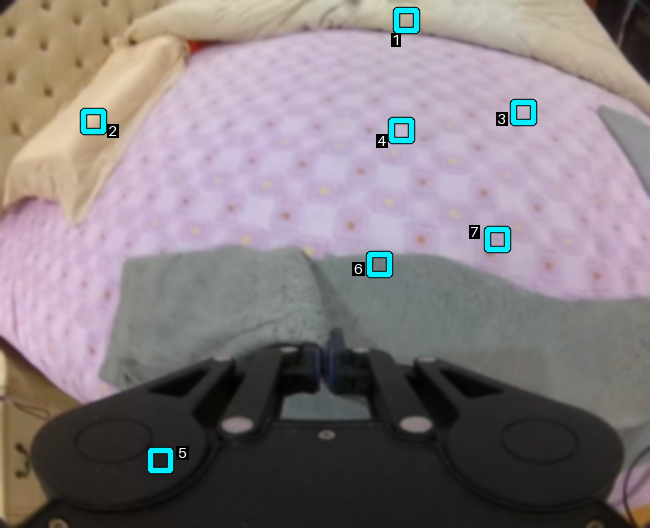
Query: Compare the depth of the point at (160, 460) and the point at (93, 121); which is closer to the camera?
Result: the point at (160, 460)
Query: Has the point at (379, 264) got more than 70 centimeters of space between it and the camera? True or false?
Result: false
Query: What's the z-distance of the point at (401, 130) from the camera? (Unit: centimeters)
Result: 37.0 centimeters
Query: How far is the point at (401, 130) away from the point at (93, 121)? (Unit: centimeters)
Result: 56.8 centimeters
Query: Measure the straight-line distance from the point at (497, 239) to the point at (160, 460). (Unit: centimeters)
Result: 32.5 centimeters
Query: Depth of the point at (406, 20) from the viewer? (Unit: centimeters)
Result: 50.3 centimeters
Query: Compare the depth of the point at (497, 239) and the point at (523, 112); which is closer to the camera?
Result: the point at (497, 239)
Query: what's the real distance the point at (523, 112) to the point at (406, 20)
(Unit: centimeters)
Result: 36.2 centimeters
